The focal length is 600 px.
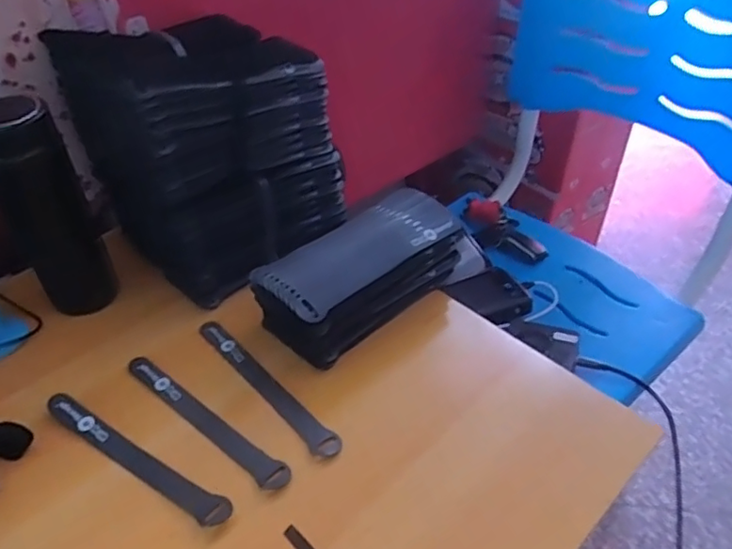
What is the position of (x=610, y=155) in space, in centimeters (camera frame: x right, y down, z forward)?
(50.7, -24.7, 123.8)

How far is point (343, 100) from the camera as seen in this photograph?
162.5 centimetres

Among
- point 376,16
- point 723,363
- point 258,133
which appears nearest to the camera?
point 258,133

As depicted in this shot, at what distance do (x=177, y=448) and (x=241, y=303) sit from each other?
184 millimetres

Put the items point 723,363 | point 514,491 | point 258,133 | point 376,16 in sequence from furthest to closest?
point 376,16 > point 723,363 > point 258,133 > point 514,491

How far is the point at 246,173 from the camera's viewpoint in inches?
23.49

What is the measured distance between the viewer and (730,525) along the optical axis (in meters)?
0.967

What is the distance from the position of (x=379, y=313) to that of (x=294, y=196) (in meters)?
0.172

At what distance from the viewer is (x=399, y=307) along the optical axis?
1.958 ft

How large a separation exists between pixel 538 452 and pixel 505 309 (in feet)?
0.801

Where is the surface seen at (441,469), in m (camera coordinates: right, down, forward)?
(0.062, 0.159, 0.486)

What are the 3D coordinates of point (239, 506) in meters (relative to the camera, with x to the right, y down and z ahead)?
(-0.096, 0.177, 0.454)

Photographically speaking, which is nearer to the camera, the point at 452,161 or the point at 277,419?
the point at 277,419

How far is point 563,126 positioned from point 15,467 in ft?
3.300

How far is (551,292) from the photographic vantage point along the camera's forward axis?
75.0cm

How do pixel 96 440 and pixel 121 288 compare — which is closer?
pixel 96 440

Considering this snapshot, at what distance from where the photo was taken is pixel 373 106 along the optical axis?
61.82 inches

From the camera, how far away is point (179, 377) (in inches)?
21.59

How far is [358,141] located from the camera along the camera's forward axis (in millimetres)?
1637

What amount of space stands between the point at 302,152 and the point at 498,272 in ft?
0.981

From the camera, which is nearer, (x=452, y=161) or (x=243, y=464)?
(x=243, y=464)

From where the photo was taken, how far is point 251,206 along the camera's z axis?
0.608 meters

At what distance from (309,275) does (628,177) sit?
6.109ft
